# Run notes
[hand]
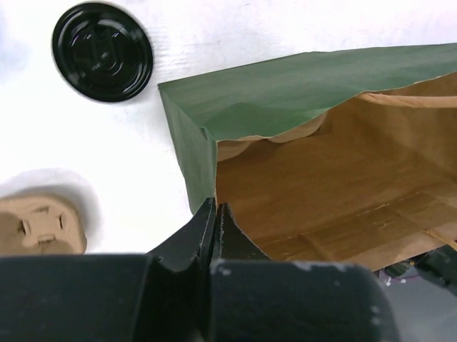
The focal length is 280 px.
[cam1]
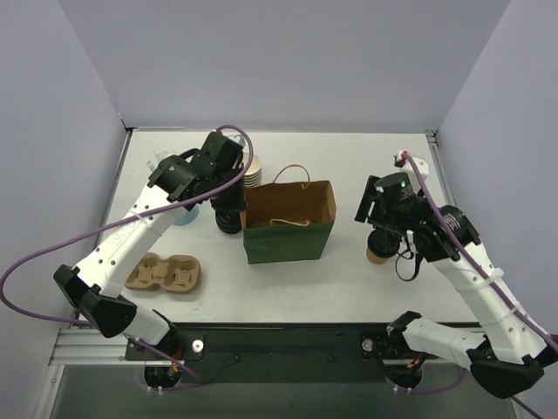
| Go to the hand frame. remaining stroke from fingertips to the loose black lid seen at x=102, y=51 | 18.4cm |
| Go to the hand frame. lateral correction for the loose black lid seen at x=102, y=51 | left |
